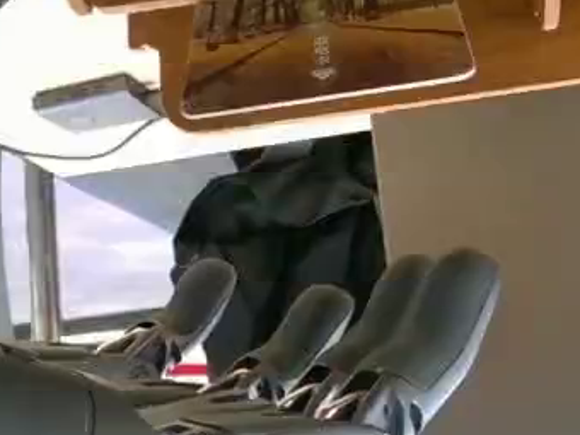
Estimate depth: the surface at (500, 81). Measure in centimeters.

17.8

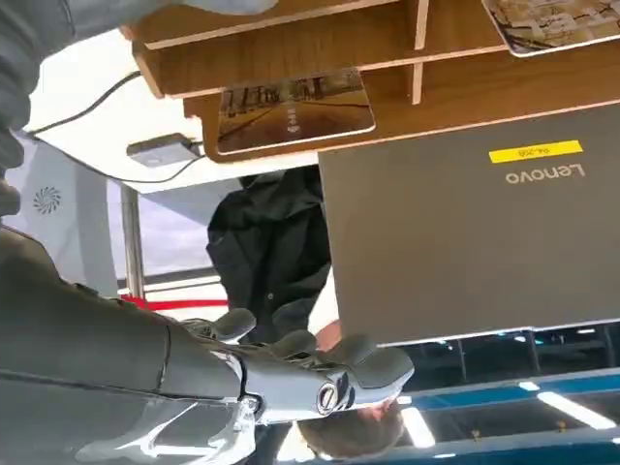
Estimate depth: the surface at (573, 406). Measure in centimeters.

452.3

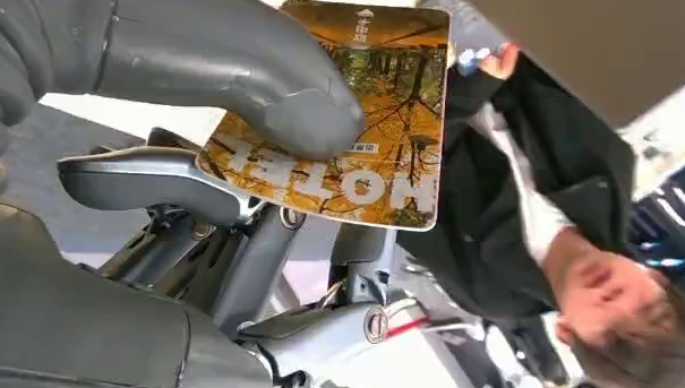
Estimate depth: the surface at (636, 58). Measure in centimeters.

30.7

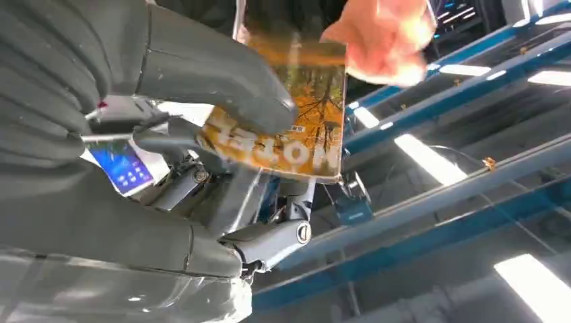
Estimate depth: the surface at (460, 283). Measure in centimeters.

204.6

